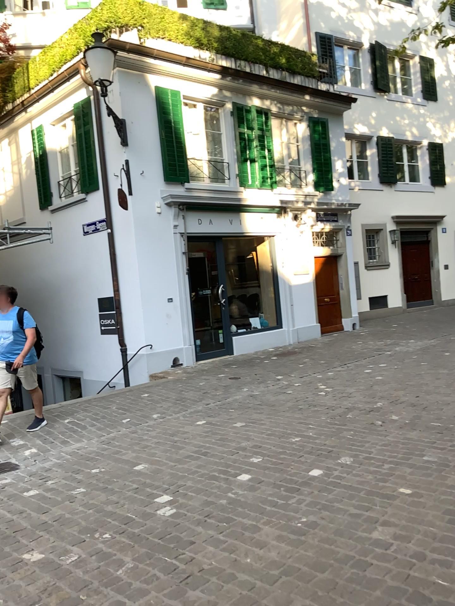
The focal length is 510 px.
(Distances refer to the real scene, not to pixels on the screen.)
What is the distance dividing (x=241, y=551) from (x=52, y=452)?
3.03 metres

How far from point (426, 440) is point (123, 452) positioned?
8.73 ft

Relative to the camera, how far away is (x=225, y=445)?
455cm

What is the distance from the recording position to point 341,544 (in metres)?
2.53

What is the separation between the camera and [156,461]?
14.1 feet

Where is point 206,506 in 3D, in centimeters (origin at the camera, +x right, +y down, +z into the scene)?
(-13, 133, 319)

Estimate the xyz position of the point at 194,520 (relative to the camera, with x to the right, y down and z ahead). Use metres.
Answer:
(-0.19, 1.33, 3.00)

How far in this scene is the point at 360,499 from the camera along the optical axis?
9.92ft

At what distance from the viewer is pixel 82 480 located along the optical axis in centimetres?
397

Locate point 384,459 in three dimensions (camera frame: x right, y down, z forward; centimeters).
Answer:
(114, 118, 365)

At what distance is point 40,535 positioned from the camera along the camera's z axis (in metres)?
2.99

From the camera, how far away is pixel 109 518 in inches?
124

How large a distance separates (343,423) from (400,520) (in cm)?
201

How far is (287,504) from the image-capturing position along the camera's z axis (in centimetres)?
309

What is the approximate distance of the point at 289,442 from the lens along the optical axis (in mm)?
4340
